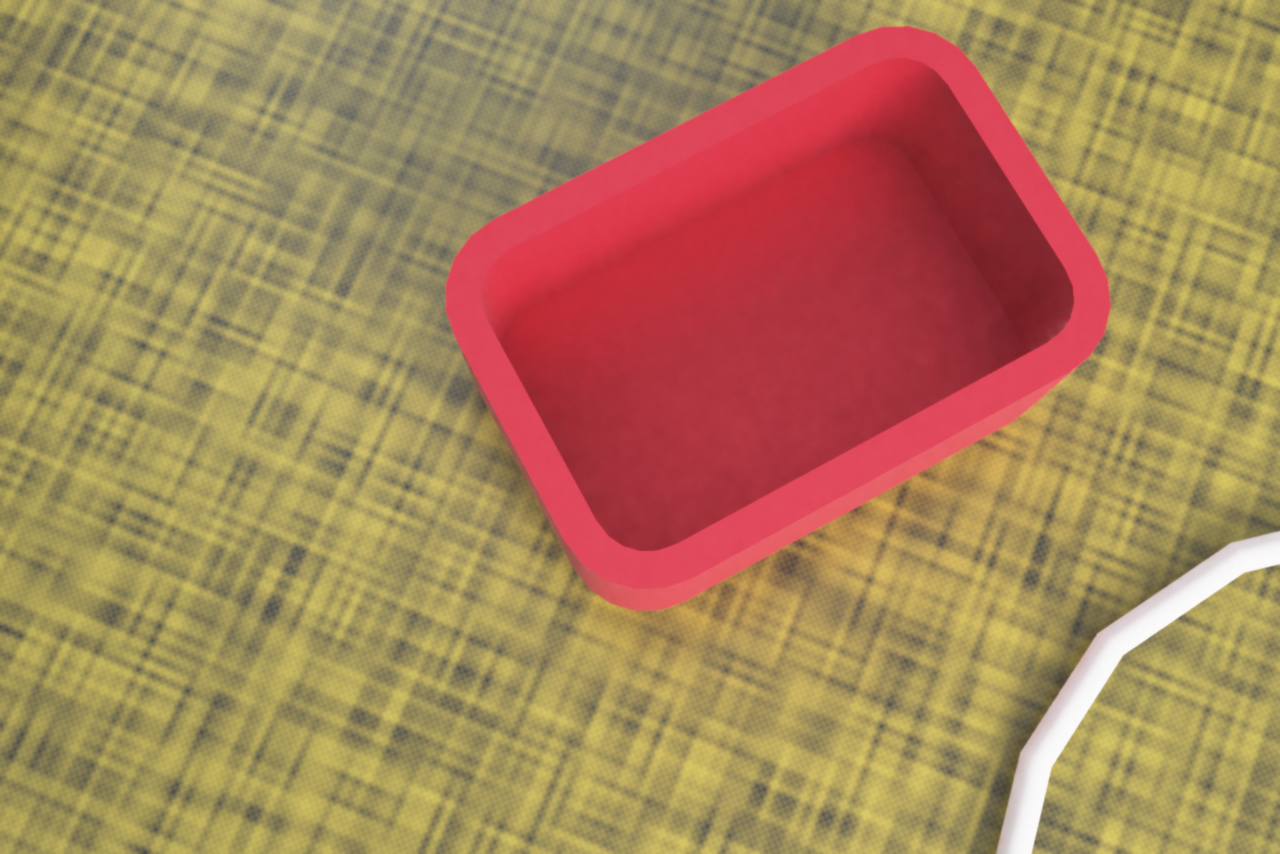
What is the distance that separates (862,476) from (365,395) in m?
0.095

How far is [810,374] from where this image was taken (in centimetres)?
26.7

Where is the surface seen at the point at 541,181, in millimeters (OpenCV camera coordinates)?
(-19, -47, 278)

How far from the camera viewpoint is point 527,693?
0.257 meters

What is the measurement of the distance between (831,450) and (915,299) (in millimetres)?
33

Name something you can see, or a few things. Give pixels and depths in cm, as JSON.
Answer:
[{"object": "tray", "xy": [774, 313], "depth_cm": 26.9}]

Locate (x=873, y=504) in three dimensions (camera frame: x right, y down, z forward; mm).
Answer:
(42, 14, 265)

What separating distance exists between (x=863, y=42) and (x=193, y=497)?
14.3 cm

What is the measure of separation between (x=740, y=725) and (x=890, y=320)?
0.079 m

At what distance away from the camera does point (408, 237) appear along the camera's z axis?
0.903ft

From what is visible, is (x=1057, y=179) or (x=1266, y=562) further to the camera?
(x=1057, y=179)

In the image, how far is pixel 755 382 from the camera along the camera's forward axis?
0.266 metres

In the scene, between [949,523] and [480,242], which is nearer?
[480,242]

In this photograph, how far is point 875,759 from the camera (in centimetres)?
25.5

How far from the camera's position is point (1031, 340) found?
10.26 inches

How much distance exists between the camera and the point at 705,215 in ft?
0.896

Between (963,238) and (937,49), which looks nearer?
(937,49)

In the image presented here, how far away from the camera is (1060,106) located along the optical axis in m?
0.282
